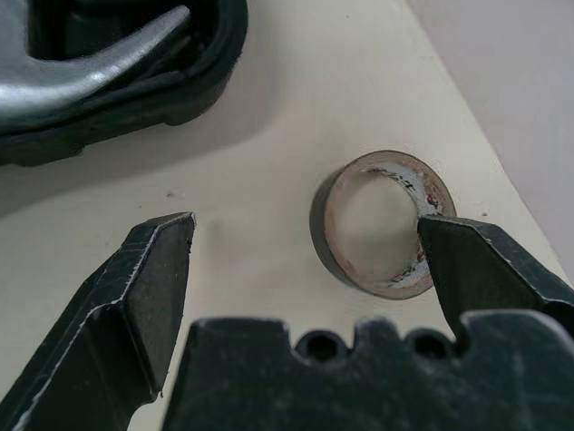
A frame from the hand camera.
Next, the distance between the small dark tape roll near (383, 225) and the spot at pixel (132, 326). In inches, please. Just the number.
3.8
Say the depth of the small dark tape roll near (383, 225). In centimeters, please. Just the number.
13.3
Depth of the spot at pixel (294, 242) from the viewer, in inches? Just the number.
4.9
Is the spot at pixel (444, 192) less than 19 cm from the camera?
Yes
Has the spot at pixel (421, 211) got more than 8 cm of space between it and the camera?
Yes
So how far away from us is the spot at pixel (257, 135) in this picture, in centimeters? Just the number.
12.7
